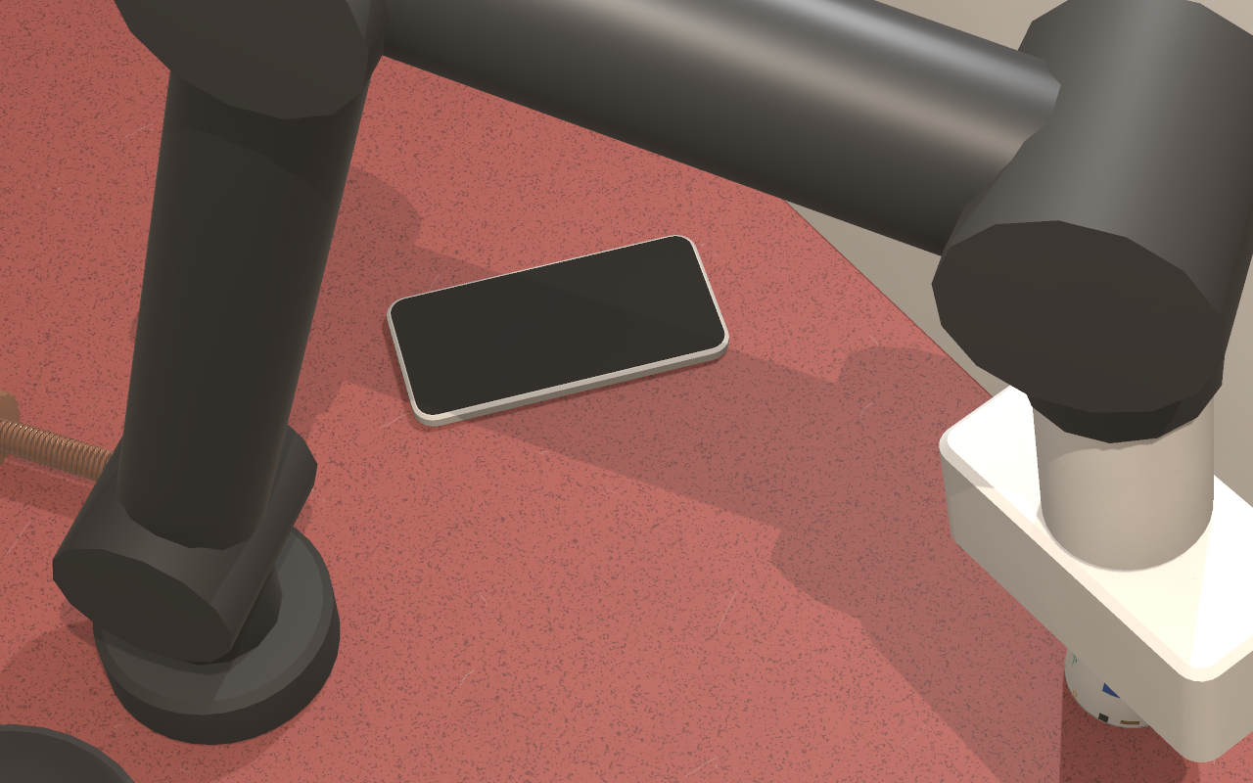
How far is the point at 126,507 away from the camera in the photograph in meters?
1.013

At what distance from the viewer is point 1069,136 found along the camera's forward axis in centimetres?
67.7

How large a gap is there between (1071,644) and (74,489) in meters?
0.527

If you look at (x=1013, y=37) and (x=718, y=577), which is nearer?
(x=718, y=577)

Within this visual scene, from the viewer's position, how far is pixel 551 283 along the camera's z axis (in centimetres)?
124.2

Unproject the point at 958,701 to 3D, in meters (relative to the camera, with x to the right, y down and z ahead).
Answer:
(0.143, 0.134, 1.116)

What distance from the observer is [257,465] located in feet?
3.186

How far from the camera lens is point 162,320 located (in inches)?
34.76

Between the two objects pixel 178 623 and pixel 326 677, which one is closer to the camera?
pixel 178 623

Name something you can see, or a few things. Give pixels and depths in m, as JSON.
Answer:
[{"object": "bolt", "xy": [47, 444], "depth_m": 1.172}]

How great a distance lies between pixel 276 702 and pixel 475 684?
0.088 m

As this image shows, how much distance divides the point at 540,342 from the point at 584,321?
0.078 ft

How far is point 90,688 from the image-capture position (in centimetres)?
112.9

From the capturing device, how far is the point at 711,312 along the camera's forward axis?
1.229 meters

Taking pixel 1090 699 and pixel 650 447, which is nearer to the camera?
pixel 1090 699

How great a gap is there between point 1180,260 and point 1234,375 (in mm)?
682

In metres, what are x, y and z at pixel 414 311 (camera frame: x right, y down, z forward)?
(-0.101, -0.038, 1.234)

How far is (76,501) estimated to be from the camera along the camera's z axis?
1.185 metres
